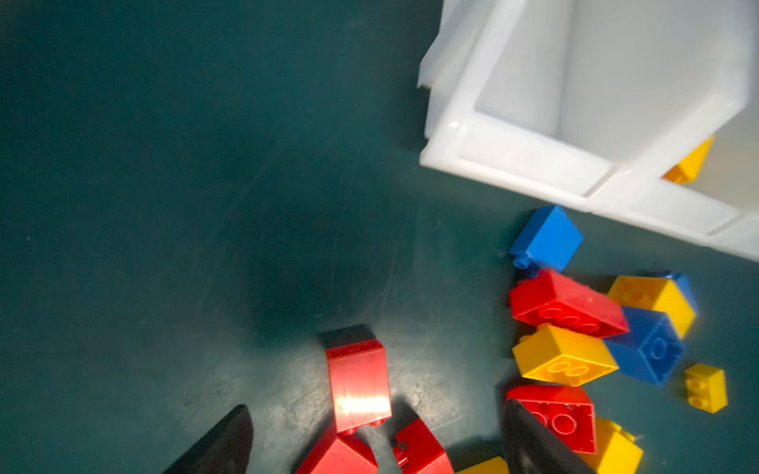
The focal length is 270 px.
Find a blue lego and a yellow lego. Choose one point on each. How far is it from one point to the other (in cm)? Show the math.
Blue lego: at (646, 351), depth ≈ 16.6 cm
Yellow lego: at (559, 356), depth ≈ 15.4 cm
Gap across the image ≈ 6.4 cm
Depth gap = 16.6 − 15.4 = 1.2 cm
Total distance = √(gap across the image² + depth gap²) = √(6.4² + 1.2²) = 6.5 cm
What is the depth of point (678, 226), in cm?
17.8
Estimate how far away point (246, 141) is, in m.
0.137
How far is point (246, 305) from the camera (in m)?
0.139
